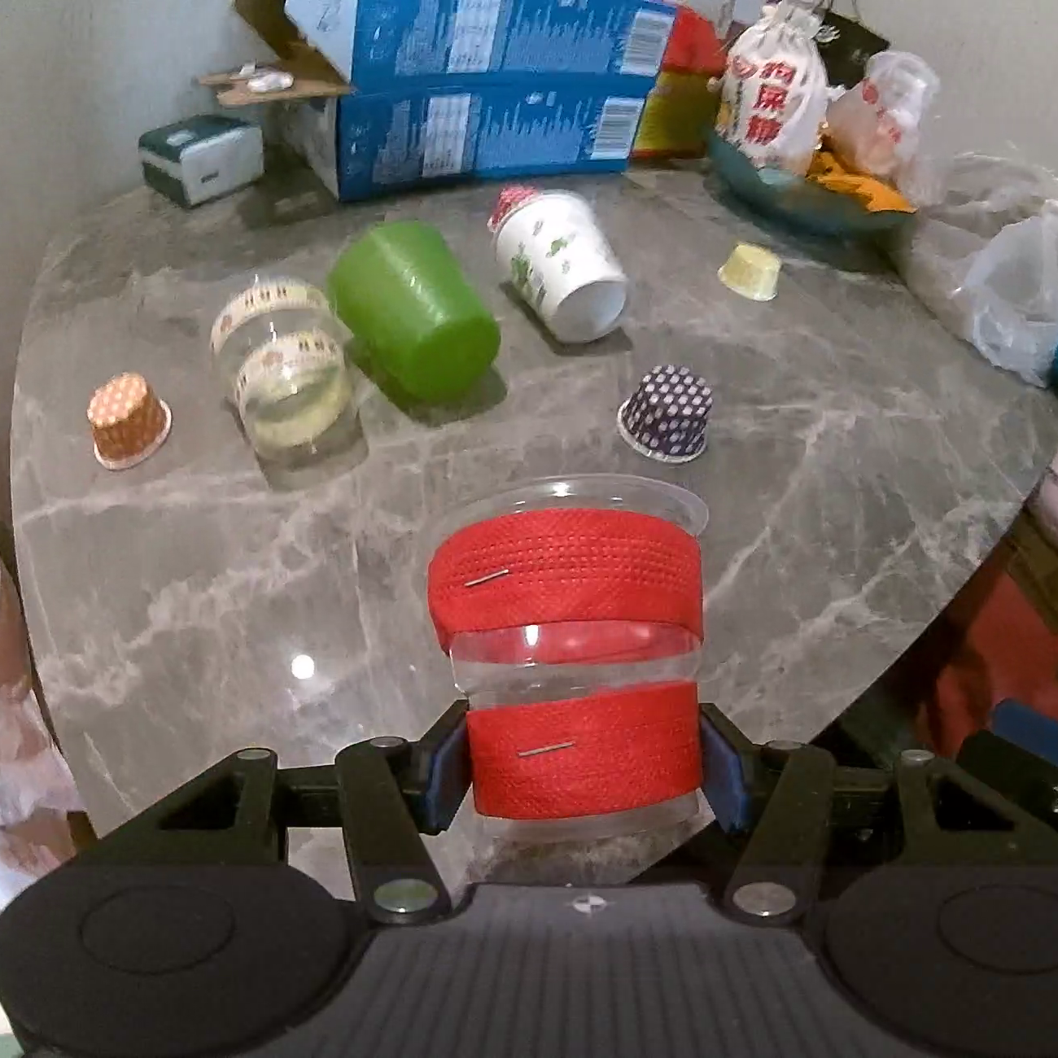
> What's the actual width across the dark polka-dot paper cup at 666,412, in millimetres?
47 mm
> Along the viewing direction, how far away is the grey marble counter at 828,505, in millimetres?
308 mm
> What is the direct line distance between the green plastic cup at 413,322 and the grey marble counter, in millimetres?
230 mm
